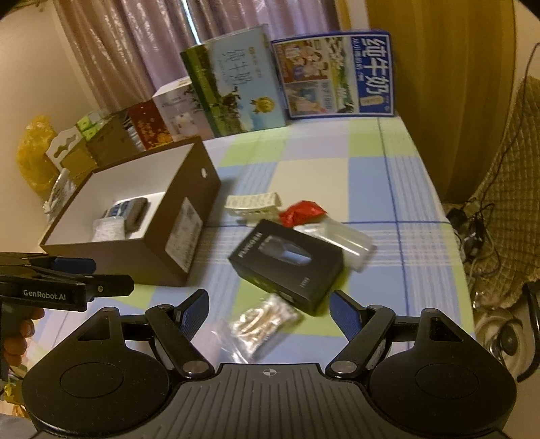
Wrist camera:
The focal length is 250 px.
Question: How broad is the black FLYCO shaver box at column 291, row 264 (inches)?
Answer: 3.3 inches

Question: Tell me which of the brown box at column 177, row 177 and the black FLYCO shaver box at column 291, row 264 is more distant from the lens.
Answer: the brown box

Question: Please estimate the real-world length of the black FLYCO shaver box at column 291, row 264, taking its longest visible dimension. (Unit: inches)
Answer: 5.1 inches

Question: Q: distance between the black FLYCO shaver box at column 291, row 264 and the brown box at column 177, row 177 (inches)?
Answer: 8.4 inches

